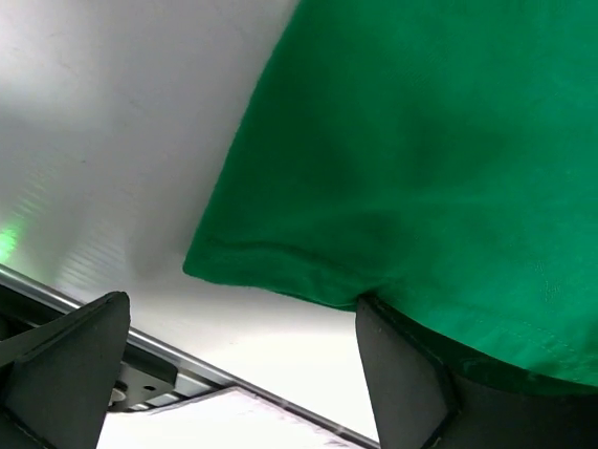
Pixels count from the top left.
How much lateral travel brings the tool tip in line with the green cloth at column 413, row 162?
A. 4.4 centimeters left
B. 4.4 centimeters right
B. 4.4 centimeters right
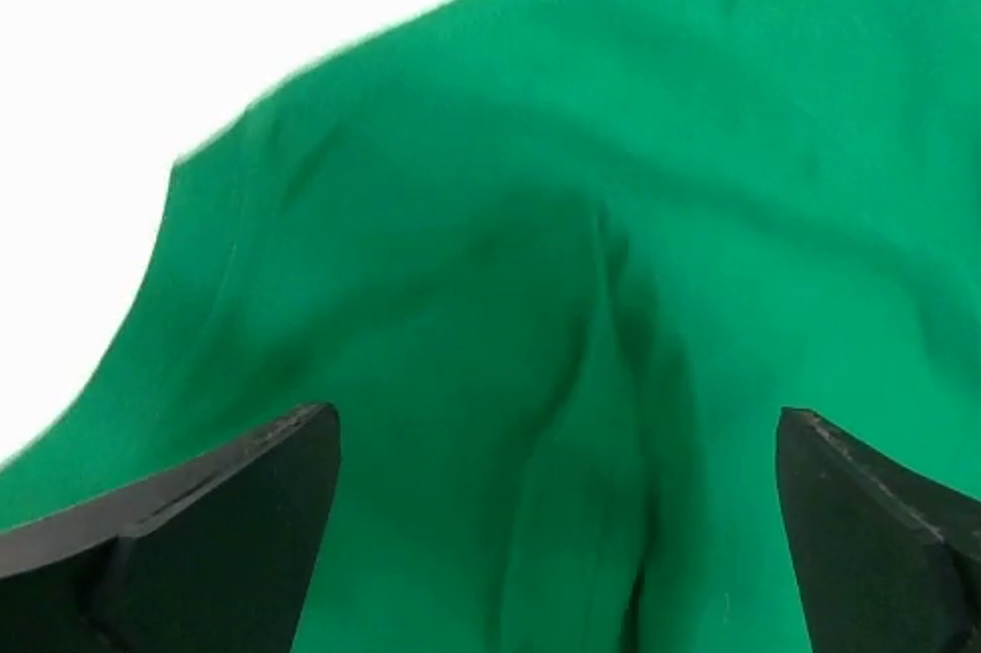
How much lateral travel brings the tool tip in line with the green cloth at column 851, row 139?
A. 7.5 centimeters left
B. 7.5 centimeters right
B. 7.5 centimeters right
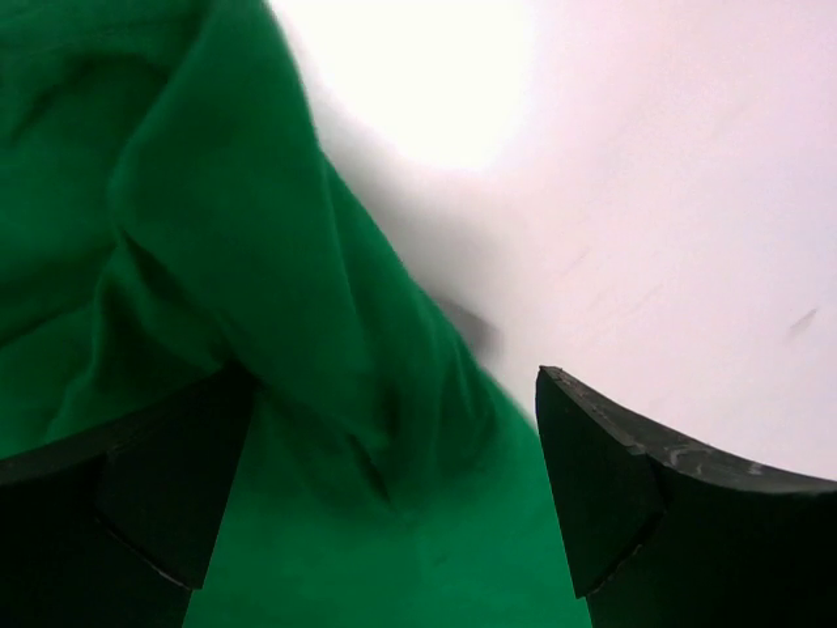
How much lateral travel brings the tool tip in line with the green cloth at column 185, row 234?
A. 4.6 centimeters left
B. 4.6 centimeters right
A. 4.6 centimeters left
